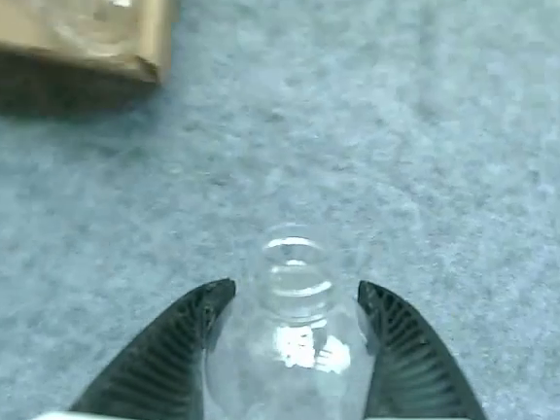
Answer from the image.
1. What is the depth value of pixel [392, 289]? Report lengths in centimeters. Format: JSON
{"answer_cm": 20.1}
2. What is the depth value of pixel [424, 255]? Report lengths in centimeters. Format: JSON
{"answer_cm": 20.2}
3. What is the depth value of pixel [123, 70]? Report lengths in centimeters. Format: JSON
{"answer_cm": 15.5}
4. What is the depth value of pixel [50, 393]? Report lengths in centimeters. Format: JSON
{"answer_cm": 18.7}
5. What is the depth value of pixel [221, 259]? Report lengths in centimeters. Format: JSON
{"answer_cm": 19.1}
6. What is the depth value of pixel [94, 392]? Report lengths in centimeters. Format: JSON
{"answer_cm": 8.0}
